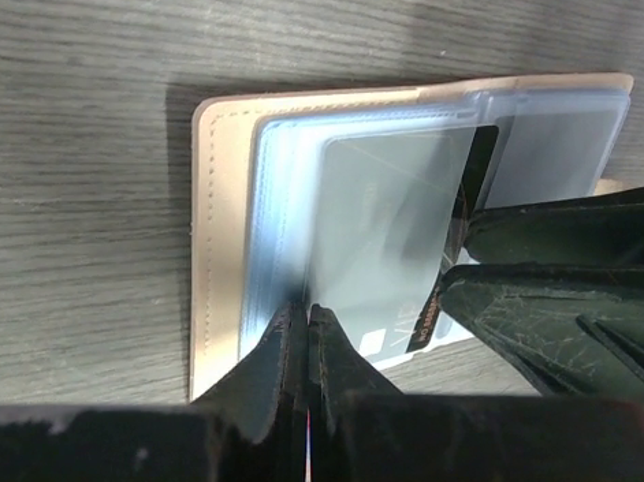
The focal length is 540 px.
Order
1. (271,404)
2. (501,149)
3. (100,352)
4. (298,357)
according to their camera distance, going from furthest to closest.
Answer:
1. (501,149)
2. (100,352)
3. (298,357)
4. (271,404)

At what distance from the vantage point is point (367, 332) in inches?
6.92

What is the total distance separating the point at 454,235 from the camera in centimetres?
17.3

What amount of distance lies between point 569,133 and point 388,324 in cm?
8.8

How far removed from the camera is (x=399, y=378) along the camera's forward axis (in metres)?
0.213

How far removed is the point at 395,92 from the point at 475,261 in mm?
71

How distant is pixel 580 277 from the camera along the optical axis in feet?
0.417

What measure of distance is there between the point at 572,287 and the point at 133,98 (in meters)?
0.106

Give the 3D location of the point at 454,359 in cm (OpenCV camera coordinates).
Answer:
(5.6, 5.0, 22.7)

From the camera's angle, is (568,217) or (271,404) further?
(568,217)

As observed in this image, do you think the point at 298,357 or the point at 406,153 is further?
the point at 406,153

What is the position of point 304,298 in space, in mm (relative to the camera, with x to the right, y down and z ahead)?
(-5, 16, 154)

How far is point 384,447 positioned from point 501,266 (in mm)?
116

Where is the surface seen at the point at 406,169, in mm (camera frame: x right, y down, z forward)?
(24, -20, 150)

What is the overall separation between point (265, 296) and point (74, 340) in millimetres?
49

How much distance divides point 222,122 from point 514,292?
0.266 feet

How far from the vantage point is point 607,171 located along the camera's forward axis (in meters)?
0.213

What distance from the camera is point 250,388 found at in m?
0.087

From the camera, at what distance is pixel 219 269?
0.136m

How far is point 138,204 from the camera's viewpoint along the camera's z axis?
0.120m

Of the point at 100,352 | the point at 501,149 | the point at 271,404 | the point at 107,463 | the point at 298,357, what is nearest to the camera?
the point at 107,463

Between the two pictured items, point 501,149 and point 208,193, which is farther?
point 501,149

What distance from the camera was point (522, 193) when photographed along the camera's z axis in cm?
18.1
